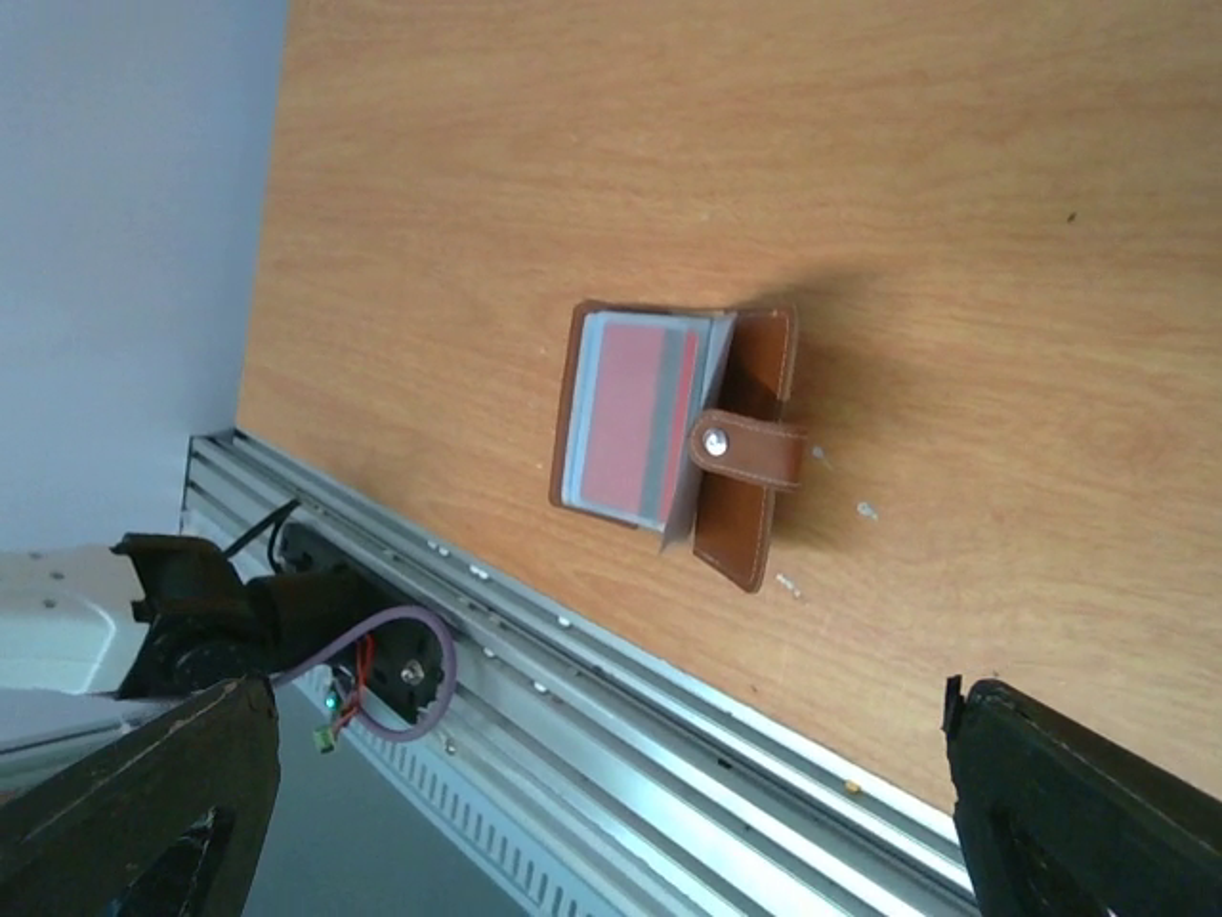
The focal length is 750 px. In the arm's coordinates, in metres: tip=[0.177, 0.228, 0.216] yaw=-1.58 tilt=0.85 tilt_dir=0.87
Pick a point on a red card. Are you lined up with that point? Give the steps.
Red card: pixel (629, 423)
Spot straight below the gripper: (1019, 578)
Offset right in the picture ≈ -0.158 m
Offset up in the picture ≈ 0.061 m
Picture right, in the arm's axes = (cos(yaw), sin(yaw)) = (cos(-1.58), sin(-1.58)) = (-0.009, -1.000)
Picture up, in the arm's axes = (-sin(yaw), cos(yaw)) = (1.000, -0.009)
Move = offset right * picture right + offset up * picture up = -0.158 * (-0.009, -1.000) + 0.061 * (1.000, -0.009) = (0.062, 0.157) m
New position = tip + move = (0.177, 0.228) + (0.062, 0.157) = (0.239, 0.385) m
Distance to move = sqrt(0.062^2 + 0.157^2) = 0.169 m
Lined up (within 0.02 m)? 0.169 >= 0.02, so no
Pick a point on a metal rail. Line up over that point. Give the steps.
Metal rail: pixel (631, 709)
Spot straight below the gripper: (1019, 578)
Offset right in the picture ≈ -0.175 m
Offset up in the picture ≈ -0.078 m
Picture right, in the arm's axes = (cos(yaw), sin(yaw)) = (cos(-1.58), sin(-1.58)) = (-0.009, -1.000)
Picture up, in the arm's axes = (-sin(yaw), cos(yaw)) = (1.000, -0.009)
Move = offset right * picture right + offset up * picture up = -0.175 * (-0.009, -1.000) + (-0.078) * (1.000, -0.009) = (-0.076, 0.176) m
New position = tip + move = (0.177, 0.228) + (-0.076, 0.176) = (0.101, 0.404) m
Distance to move = sqrt((-0.076)^2 + 0.176^2) = 0.192 m
Lined up to begin with (within 0.02 m)? 0.192 >= 0.02, so no
